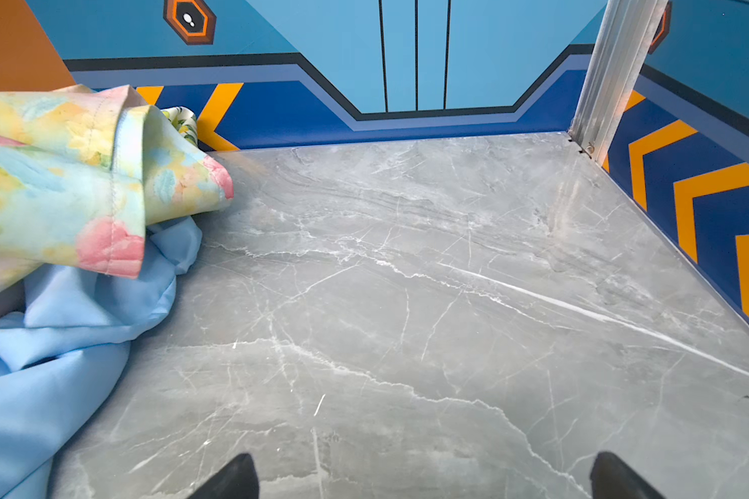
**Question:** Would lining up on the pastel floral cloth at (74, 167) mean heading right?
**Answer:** Nope.

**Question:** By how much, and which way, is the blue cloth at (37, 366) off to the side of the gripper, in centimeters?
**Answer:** Left 17.6 centimeters.

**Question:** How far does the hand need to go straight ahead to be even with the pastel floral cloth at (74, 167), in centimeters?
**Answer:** Approximately 9.9 centimeters.

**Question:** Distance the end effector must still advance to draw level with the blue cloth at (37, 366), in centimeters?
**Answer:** Approximately 6.2 centimeters.

